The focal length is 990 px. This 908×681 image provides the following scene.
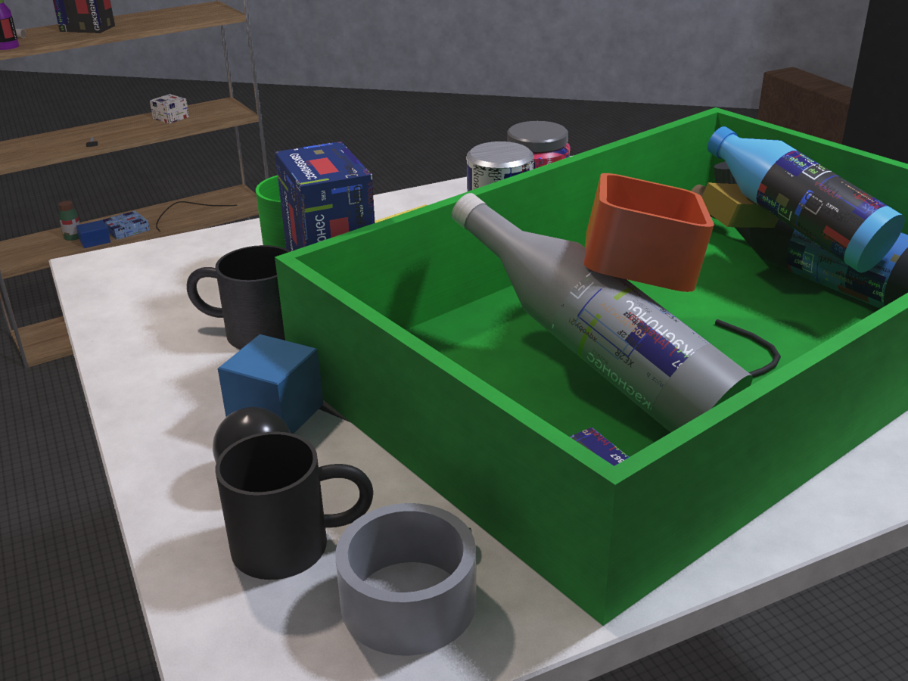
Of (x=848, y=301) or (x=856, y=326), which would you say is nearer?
(x=856, y=326)

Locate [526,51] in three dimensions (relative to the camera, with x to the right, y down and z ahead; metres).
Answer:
(0.285, -1.138, 3.895)

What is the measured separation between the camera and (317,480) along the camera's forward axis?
27.00 inches

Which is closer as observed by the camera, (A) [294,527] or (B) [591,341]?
(A) [294,527]

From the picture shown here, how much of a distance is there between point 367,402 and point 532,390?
157mm

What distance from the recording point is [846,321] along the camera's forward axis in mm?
974

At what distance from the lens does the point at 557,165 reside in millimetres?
1026

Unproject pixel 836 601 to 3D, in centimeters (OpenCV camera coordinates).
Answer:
(64.2, 43.7, 165.8)

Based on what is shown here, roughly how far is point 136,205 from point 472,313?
2398 mm

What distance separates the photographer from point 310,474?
2.202ft

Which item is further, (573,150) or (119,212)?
(573,150)

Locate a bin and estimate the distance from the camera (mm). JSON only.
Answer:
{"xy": [648, 235], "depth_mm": 792}

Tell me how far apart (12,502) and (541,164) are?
4.406ft

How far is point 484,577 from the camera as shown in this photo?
27.23 inches

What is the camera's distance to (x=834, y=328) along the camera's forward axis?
96.3 centimetres

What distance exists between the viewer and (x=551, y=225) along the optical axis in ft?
3.449

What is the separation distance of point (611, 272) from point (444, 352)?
203mm

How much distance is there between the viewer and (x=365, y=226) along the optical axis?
90.6 centimetres
